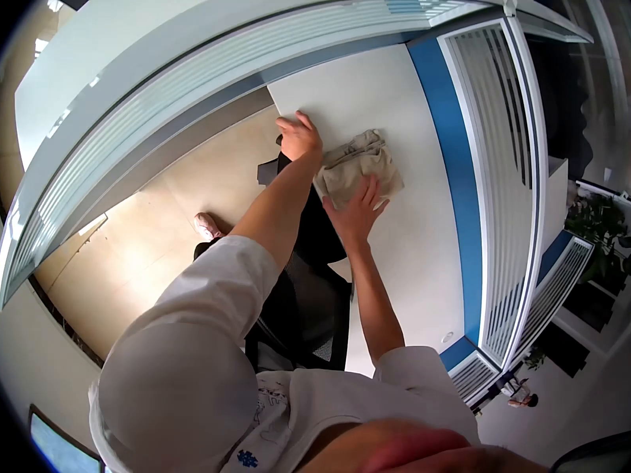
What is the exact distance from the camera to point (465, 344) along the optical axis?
1.072 meters

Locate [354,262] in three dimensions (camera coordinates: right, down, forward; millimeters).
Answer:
(85, 57, 520)

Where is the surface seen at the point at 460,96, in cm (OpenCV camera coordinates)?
(35.5, -35.0, 45.1)

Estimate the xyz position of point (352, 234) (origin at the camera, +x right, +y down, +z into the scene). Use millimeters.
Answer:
(82, -4, 541)

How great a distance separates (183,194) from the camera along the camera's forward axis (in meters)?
1.188

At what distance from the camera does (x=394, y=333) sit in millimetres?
458

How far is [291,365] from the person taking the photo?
0.580 metres

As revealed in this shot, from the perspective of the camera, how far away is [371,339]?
18.51 inches

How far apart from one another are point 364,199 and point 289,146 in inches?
8.55

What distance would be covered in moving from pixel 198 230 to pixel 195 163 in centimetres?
37.5

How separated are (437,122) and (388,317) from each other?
562mm

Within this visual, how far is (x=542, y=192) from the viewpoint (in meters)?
0.356

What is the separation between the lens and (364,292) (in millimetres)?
500

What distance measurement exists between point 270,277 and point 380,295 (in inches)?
12.71

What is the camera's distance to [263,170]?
794 millimetres

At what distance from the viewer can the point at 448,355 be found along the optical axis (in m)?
1.038

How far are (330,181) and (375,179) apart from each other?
0.112m
